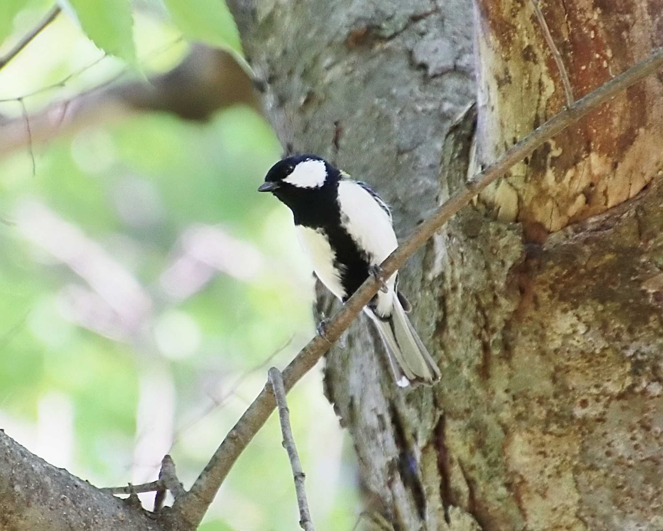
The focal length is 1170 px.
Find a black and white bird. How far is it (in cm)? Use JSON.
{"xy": [351, 250], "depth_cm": 59.3}
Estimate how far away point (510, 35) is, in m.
0.440
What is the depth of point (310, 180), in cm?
58.4
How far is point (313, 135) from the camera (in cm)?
58.0
